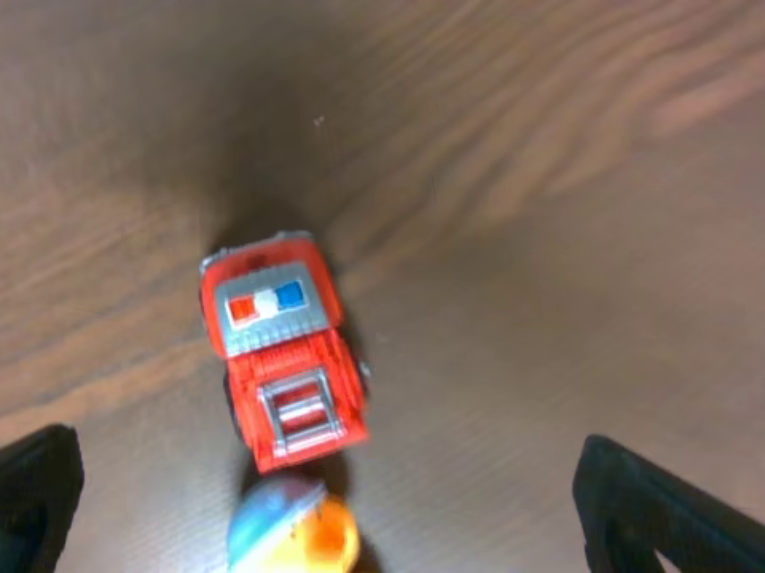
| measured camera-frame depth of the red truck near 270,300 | 194 millimetres |
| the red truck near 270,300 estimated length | 94 millimetres |
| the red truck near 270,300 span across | 46 millimetres |
